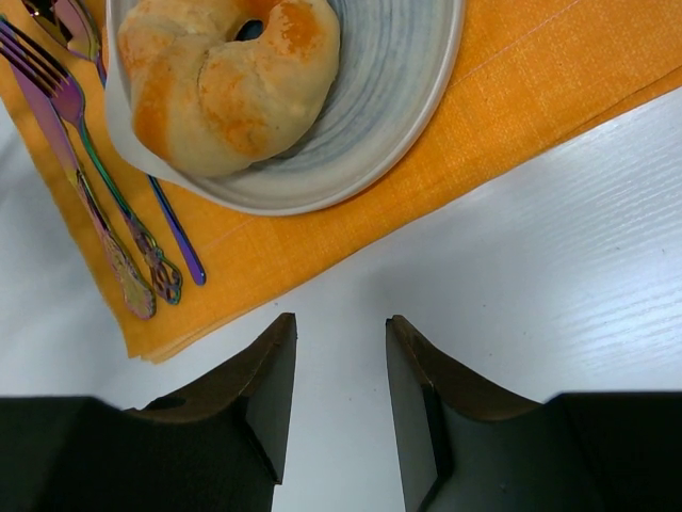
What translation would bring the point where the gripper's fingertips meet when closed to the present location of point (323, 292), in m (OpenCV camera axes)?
(-0.012, -0.003, 0.093)

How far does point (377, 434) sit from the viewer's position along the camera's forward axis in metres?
0.25

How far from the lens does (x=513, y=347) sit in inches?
8.22

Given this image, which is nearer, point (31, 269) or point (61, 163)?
point (61, 163)

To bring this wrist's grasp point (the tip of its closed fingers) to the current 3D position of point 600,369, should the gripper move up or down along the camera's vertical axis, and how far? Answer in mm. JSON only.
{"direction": "down", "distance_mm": 30}

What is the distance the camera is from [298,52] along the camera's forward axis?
0.17m

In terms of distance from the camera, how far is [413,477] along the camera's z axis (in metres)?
0.09

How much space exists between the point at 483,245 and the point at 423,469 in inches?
5.55

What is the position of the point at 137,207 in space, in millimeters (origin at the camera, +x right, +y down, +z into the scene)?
(-139, -35, 274)

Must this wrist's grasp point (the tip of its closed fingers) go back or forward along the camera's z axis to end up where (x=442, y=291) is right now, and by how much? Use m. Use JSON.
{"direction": "forward", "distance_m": 0.068}

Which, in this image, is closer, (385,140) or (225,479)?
(225,479)

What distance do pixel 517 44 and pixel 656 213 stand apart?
0.09 meters

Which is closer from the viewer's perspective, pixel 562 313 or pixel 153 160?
pixel 562 313

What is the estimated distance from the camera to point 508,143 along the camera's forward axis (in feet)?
0.60

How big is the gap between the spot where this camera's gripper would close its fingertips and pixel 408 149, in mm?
90

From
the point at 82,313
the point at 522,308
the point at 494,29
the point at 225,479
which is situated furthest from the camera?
the point at 82,313

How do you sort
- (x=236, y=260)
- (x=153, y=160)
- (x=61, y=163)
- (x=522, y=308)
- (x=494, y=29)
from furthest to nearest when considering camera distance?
(x=61, y=163), (x=236, y=260), (x=153, y=160), (x=522, y=308), (x=494, y=29)

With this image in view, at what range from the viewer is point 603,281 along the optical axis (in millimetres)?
188

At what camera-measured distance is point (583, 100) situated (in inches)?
6.79

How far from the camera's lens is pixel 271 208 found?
0.723 ft

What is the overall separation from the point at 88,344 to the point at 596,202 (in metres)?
0.35

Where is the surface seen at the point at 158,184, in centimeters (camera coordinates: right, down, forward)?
(-12.0, -4.9, 26.2)

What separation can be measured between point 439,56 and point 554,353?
14.8 centimetres

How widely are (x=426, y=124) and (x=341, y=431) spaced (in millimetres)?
183

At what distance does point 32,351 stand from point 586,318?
0.41m

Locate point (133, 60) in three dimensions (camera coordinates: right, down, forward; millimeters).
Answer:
(-99, -92, 191)

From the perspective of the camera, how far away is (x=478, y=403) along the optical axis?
0.07m
